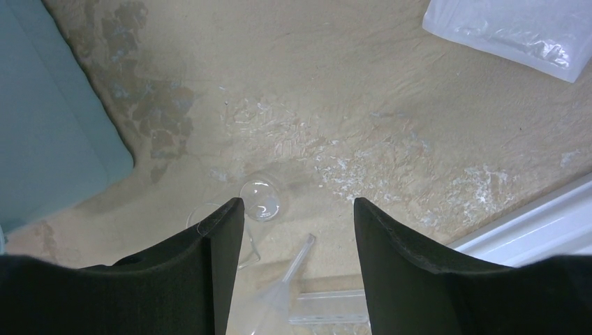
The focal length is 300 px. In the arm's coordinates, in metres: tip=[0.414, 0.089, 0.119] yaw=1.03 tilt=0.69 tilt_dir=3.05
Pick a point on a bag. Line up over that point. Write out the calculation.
Bag: pixel (535, 31)
Where the gripper would land: (344, 156)
Error right in the image ~ 0.113 m
Error up in the image ~ 0.087 m
Image right, in the arm's axes = (cos(yaw), sin(yaw)) = (cos(1.03), sin(1.03)) = (0.515, 0.857)
Image up, in the arm's axes = (-sin(yaw), cos(yaw)) = (-0.857, 0.515)
Move = error right * image right + error up * image up = 0.113 * (0.515, 0.857) + 0.087 * (-0.857, 0.515) = (-0.016, 0.142) m
Target = tip + move = (0.414, 0.089) + (-0.016, 0.142) = (0.398, 0.231) m
Length of the move = sqrt((-0.016)**2 + 0.142**2) = 0.143 m
Lined up already (within 0.02 m)? 0.143 >= 0.02, so no
